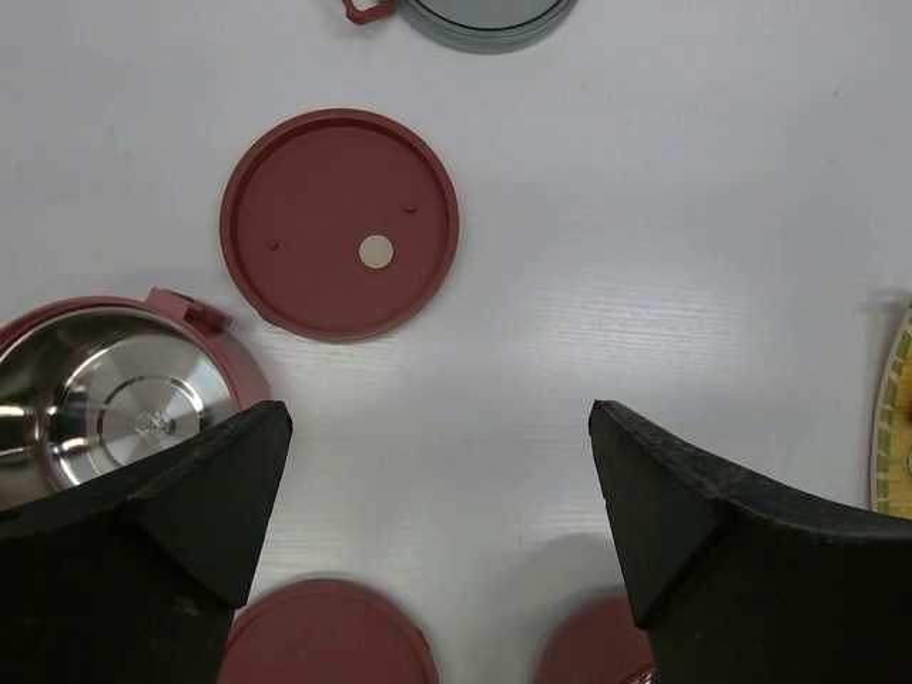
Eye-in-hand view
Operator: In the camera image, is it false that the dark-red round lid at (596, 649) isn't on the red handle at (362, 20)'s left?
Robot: No.
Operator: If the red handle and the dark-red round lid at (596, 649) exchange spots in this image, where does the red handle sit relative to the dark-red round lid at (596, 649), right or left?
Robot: Right.
